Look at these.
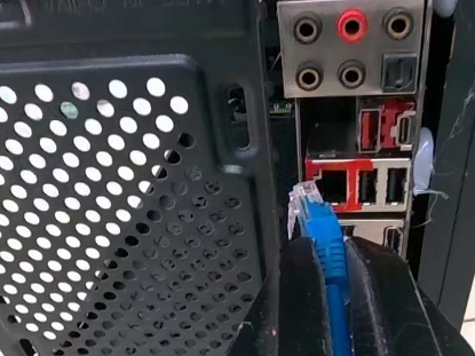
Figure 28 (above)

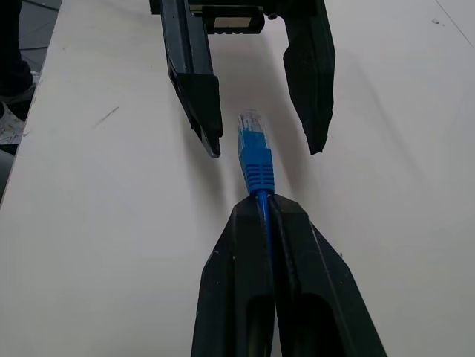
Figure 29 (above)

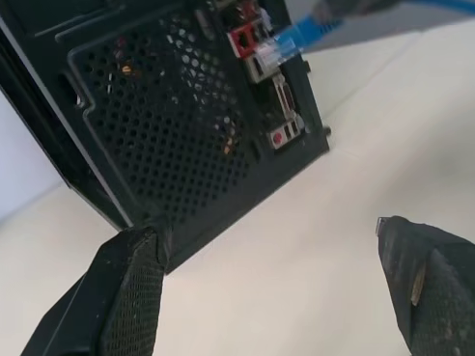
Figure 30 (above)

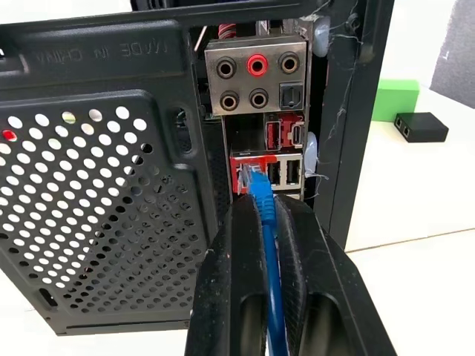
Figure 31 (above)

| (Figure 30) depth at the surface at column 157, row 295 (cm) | 9.0 |
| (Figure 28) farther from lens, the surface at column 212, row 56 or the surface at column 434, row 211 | surface at column 434, row 211 |
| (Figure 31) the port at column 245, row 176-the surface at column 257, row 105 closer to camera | surface at column 257, row 105 |
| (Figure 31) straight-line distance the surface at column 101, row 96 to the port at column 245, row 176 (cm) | 6.8 |
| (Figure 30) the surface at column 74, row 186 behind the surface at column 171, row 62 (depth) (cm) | 24.4 |
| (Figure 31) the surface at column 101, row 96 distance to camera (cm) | 10.8 |
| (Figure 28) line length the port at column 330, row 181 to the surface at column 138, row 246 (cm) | 7.1 |
